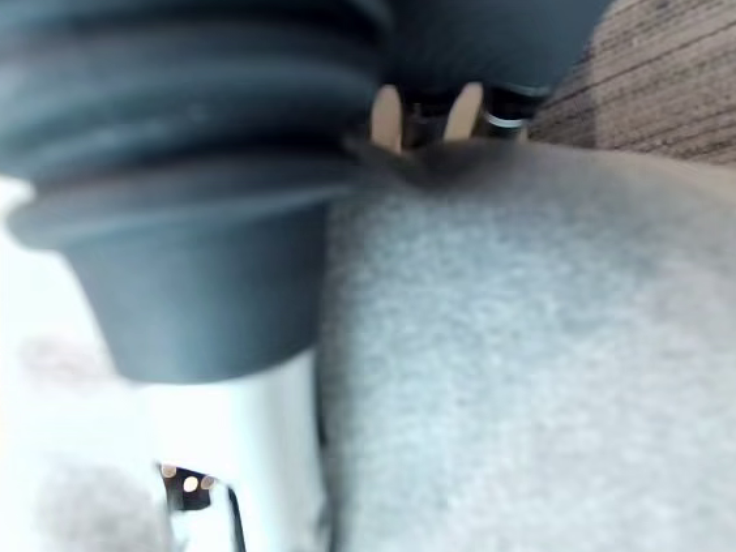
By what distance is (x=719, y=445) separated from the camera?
65 millimetres

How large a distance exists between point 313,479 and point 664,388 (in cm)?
6.7

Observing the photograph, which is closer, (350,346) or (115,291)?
(115,291)

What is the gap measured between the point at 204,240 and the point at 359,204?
4.7cm

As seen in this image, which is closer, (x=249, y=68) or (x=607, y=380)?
(x=249, y=68)

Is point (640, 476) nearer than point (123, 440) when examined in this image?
Yes

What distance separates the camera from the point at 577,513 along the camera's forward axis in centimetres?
6.4

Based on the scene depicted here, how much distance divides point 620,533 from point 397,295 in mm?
54

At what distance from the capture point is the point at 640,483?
0.064 meters

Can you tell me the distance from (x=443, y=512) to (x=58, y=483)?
0.077 m

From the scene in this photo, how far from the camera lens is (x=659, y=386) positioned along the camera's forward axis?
7.3 centimetres

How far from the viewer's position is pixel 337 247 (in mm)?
88

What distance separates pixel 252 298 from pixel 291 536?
47 mm

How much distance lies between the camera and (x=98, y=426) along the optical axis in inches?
3.58

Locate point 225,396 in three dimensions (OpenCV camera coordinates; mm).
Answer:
(-23, 19, 63)

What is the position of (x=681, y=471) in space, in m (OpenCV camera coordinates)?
(0.050, 0.031, 0.064)

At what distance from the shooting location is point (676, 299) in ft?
0.277

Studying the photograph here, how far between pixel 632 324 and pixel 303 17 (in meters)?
0.081

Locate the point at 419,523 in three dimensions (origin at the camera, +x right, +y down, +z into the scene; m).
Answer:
(0.009, 0.045, 0.071)

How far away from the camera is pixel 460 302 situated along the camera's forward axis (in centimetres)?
8.7

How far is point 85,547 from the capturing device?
7.6 centimetres
